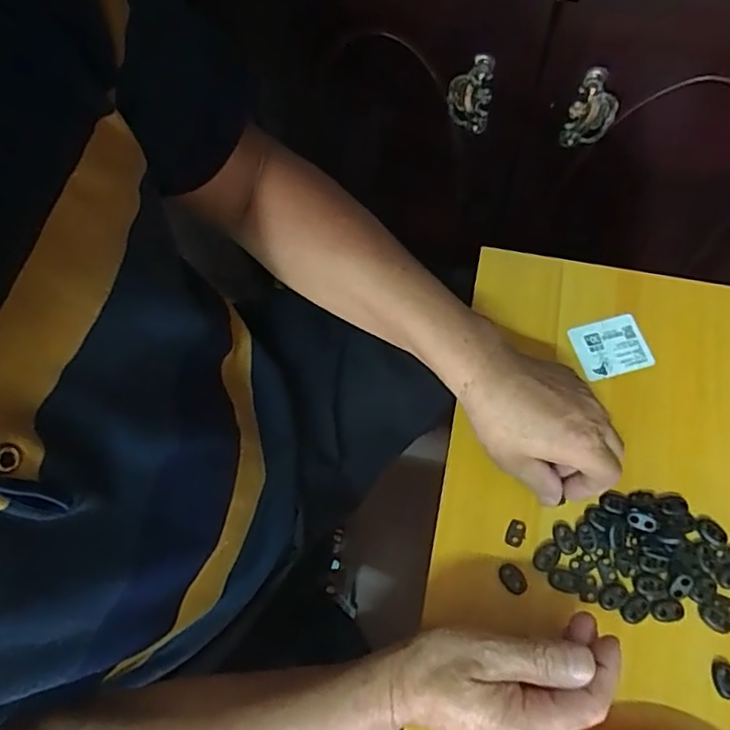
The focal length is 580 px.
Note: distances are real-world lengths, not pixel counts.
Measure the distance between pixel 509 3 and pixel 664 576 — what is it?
0.469 meters

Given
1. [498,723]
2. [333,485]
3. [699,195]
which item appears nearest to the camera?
[498,723]

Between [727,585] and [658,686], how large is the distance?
8.7cm

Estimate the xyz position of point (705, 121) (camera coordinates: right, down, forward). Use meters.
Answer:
(0.321, -0.230, 0.548)

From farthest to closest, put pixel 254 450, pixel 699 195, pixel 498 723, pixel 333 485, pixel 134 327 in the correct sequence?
pixel 699 195, pixel 333 485, pixel 254 450, pixel 498 723, pixel 134 327

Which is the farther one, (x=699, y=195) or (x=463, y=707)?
(x=699, y=195)

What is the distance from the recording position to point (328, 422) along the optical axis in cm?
53.0

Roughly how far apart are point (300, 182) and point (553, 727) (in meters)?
0.366

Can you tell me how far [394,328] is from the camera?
410 mm

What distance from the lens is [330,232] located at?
15.88 inches

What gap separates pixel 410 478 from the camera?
39.16 inches

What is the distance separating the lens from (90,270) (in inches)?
9.81

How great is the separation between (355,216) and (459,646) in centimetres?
28.6

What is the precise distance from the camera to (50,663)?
0.277m

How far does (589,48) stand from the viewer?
0.517 metres

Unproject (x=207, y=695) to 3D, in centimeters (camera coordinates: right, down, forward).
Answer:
(-9.5, 20.0, 35.1)

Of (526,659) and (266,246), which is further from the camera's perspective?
(266,246)

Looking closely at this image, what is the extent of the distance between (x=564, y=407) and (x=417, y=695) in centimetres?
19.8

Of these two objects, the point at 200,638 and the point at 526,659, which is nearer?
the point at 526,659

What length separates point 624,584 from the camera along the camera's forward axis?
41.5 centimetres

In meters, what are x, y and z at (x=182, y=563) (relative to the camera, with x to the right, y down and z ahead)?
(-0.110, 0.120, 0.351)

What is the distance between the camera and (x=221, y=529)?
14.94 inches

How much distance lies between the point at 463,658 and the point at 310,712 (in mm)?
95
